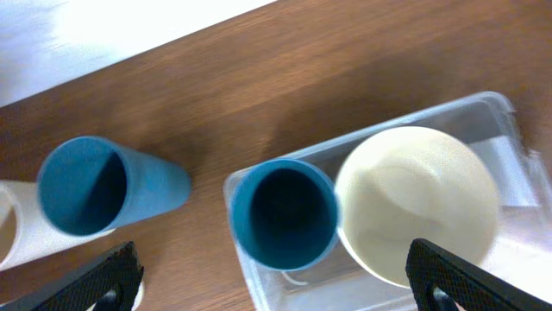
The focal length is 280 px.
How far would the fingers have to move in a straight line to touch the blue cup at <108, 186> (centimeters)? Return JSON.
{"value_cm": 31.0}
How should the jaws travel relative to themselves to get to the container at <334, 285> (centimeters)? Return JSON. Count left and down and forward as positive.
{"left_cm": -7.8, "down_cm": 25.2, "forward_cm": 19.2}
